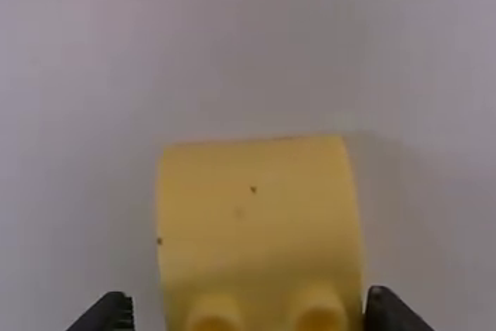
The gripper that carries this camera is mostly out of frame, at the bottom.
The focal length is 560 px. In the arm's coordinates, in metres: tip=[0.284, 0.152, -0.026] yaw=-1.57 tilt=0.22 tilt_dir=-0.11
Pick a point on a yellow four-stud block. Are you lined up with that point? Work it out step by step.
Yellow four-stud block: pixel (259, 245)
Going straight down, the gripper lands at: (248, 320)
Error right in the image ≈ 0.002 m
Error up in the image ≈ 0.018 m
Image right, in the arm's axes = (cos(yaw), sin(yaw)) = (cos(-1.57), sin(-1.57)) = (0.001, -1.000)
Image up, in the arm's axes = (-sin(yaw), cos(yaw)) = (1.000, 0.001)
Move = error right × image right + error up × image up = 0.002 × (0.001, -1.000) + 0.018 × (1.000, 0.001) = (0.018, -0.002) m
Goal = tip + move = (0.284, 0.152) + (0.018, -0.002) = (0.302, 0.150) m
Distance to move = √(0.018² + (-0.002)²) = 0.018 m
Lined up (within 0.02 m)? 0.018 < 0.02, so yes
